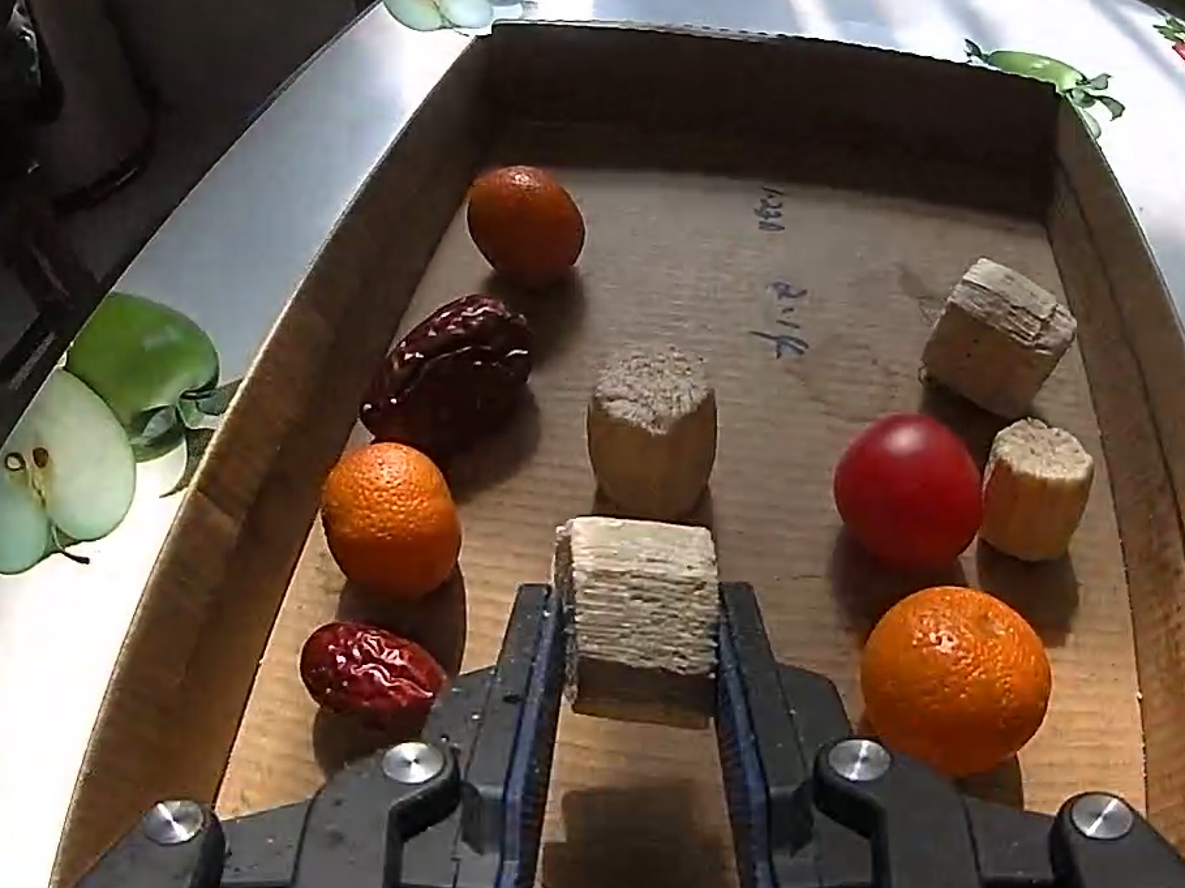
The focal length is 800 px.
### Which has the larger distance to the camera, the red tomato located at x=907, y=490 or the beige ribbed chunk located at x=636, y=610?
the red tomato

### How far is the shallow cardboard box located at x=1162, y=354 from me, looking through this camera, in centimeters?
approximately 16.7 cm

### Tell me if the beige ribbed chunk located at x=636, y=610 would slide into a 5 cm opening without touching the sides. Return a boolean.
true

